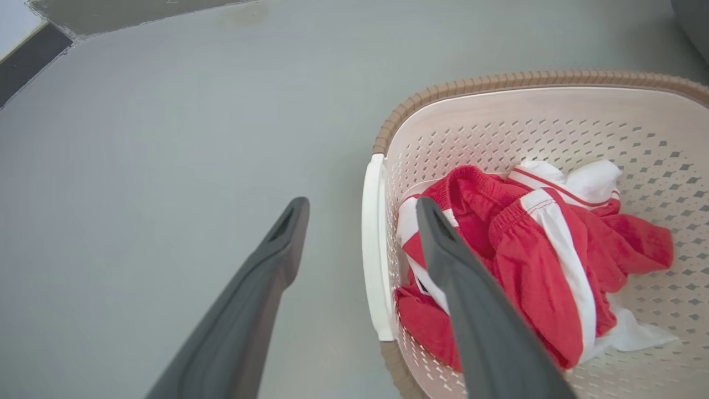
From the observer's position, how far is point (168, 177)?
0.360 meters

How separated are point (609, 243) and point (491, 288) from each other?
22.5 cm

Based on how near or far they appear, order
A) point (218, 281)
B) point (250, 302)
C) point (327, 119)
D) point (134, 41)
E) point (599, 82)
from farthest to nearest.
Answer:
point (134, 41)
point (327, 119)
point (218, 281)
point (599, 82)
point (250, 302)

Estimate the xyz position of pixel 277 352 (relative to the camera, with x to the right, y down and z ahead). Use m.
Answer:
(-0.082, 0.175, 0.285)

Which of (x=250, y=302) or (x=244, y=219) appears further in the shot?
(x=244, y=219)

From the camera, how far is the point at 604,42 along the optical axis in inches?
15.24

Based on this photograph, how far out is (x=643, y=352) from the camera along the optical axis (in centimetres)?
19.7

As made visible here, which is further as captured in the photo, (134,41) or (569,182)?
(134,41)

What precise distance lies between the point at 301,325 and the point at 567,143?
0.325 metres

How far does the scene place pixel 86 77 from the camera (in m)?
0.431

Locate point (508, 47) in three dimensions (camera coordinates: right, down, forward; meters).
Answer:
(0.229, -0.212, 0.393)

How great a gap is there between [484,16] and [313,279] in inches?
18.36

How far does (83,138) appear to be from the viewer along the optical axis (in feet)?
1.278

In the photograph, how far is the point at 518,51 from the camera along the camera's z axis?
39.0 cm

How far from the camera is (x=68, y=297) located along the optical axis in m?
0.315

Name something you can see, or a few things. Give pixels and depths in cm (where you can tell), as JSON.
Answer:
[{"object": "white side handles", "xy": [374, 249], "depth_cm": 16.1}, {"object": "dark strip", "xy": [27, 61]}]

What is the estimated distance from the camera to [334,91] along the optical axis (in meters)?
0.388

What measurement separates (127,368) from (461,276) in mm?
397
